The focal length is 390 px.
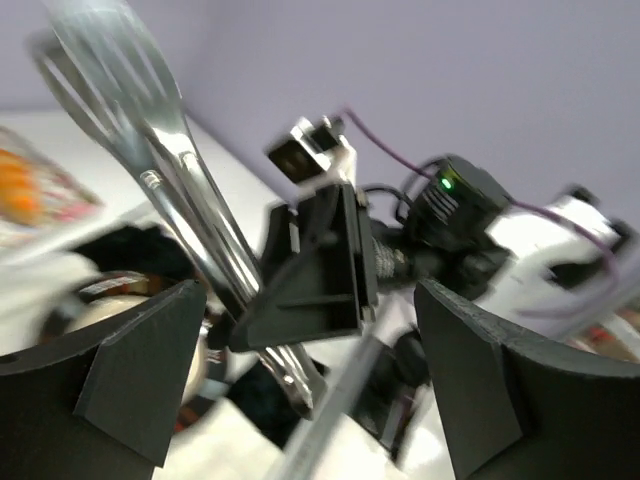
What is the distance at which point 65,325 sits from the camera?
1.422 ft

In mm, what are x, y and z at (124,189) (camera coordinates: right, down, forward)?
(-342, -97, 670)

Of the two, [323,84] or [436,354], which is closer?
[436,354]

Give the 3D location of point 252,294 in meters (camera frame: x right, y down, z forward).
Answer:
(-0.042, 0.030, 0.236)

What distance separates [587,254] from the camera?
0.471 m

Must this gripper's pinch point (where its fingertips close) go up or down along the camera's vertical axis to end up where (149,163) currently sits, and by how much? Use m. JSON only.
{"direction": "up", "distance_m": 0.059}

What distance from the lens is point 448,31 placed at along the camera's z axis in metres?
0.713

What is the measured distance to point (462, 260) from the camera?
0.344 m

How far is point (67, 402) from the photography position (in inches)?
2.81

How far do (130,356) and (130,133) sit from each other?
14.1 centimetres

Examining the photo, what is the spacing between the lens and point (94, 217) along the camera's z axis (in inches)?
23.31

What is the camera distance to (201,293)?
0.487 ft

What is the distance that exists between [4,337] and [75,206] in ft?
0.791

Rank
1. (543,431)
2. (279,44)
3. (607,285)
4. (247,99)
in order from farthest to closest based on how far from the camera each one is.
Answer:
(247,99) > (279,44) > (607,285) > (543,431)

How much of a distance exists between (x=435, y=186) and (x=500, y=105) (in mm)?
539

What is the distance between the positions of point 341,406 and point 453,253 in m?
0.369

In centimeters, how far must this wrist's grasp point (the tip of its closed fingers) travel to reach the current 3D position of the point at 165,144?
11.6

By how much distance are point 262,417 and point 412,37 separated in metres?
0.708

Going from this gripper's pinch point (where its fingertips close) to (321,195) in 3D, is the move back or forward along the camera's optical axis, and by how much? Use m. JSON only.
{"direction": "forward", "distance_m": 0.117}

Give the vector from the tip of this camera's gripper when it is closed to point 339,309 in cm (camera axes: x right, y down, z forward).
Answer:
(1.7, 2.5, 10.4)

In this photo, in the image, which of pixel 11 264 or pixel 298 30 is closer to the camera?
pixel 11 264

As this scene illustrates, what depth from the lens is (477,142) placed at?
2.488 ft

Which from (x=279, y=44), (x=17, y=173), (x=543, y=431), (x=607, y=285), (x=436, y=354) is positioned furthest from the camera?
(x=279, y=44)

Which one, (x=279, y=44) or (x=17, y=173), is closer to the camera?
(x=17, y=173)

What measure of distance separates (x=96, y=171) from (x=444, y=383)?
71.1 centimetres

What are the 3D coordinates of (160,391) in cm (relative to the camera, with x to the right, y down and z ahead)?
(-4.6, 4.2, 11.1)

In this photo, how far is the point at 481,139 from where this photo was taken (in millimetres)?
753
